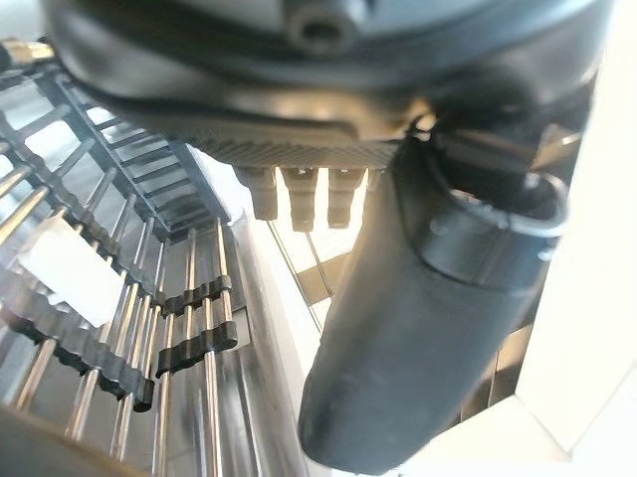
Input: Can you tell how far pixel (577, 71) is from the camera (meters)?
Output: ~0.050 m
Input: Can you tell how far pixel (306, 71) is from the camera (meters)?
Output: ~0.047 m
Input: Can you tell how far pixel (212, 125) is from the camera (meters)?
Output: ~0.062 m
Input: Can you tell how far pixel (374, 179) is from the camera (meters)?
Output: ~0.091 m
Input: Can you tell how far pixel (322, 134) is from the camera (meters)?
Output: ~0.061 m
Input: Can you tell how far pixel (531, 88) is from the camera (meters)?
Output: ~0.050 m
